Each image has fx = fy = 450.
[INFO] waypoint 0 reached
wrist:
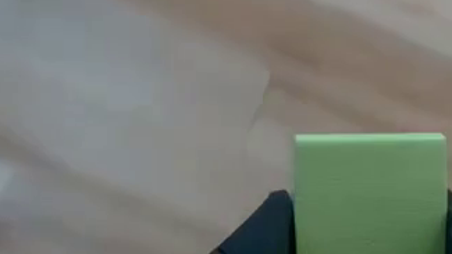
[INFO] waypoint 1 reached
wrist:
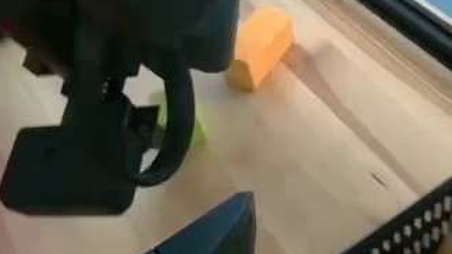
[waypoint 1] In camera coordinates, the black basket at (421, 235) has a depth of 227 mm.
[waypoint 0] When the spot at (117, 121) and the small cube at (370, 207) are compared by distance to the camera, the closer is the small cube at (370, 207).
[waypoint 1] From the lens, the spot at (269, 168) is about 308 mm away.
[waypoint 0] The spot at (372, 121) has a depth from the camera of 199 mm.
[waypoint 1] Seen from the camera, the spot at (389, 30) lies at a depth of 364 mm.
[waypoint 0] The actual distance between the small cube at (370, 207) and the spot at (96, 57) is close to 169 mm.
